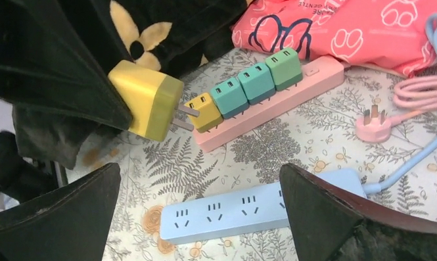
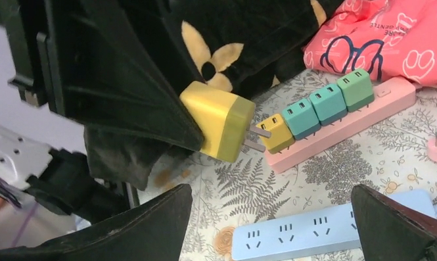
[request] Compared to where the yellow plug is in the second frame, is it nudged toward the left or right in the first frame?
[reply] left
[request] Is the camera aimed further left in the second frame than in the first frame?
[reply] yes
